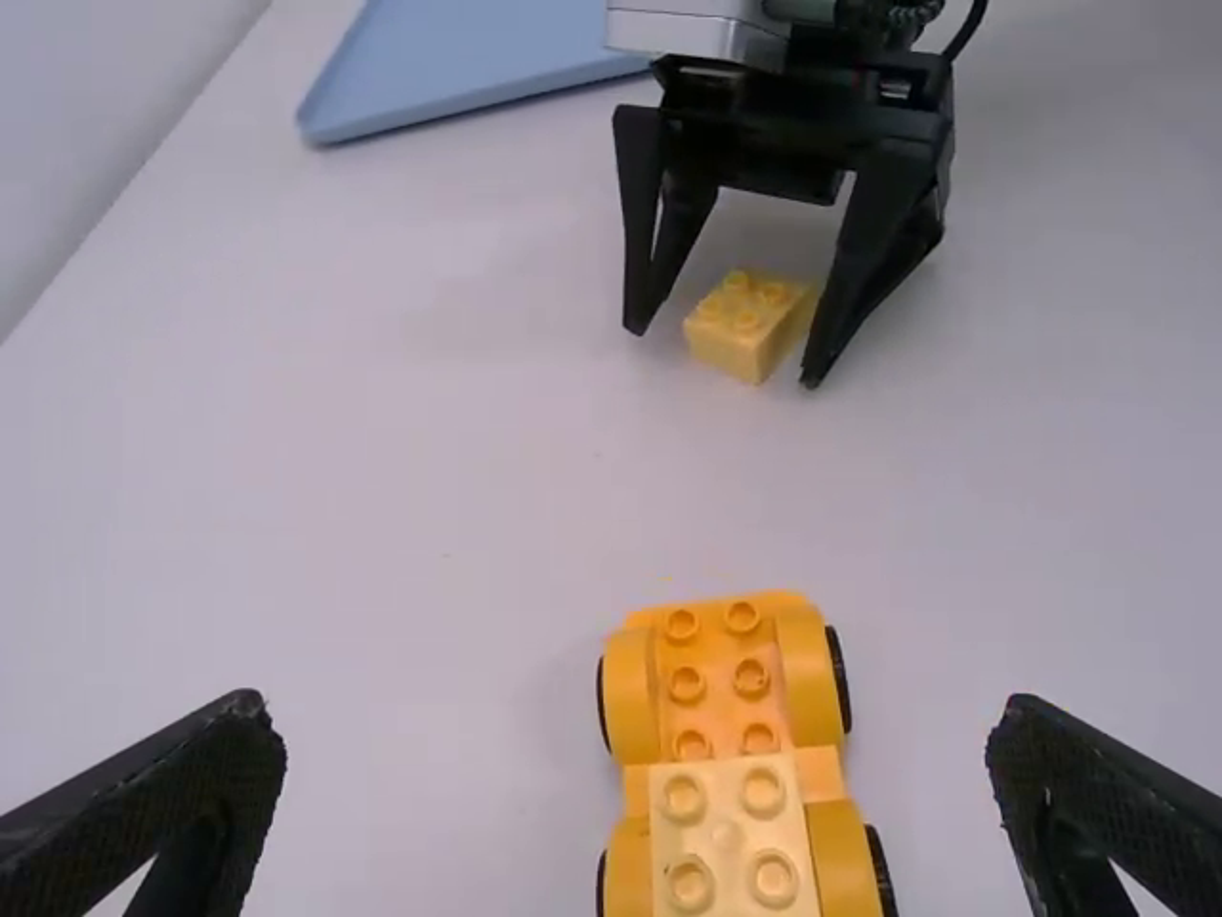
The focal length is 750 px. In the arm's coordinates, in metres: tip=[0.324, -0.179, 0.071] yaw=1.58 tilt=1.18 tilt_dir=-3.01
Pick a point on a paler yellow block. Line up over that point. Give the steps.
Paler yellow block: pixel (730, 837)
Where the gripper would land: (733, 861)
Error right in the picture ≈ 0.000 m
Error up in the picture ≈ 0.005 m
Picture right, in the arm's axes = (cos(yaw), sin(yaw)) = (cos(1.58), sin(1.58)) = (-0.009, 1.000)
Picture up, in the arm's axes = (-sin(yaw), cos(yaw)) = (-1.000, -0.009)
Move = error right × picture right + error up × picture up = 0.000 × (-0.009, 1.000) + 0.005 × (-1.000, -0.009) = (-0.005, 0.000) m
Target = tip + move = (0.324, -0.179) + (-0.005, 0.000) = (0.319, -0.179) m
Distance to move = √((-0.005)² + 0.000²) = 0.005 m
Lined up already (within 0.02 m)? 0.005 < 0.02, so yes
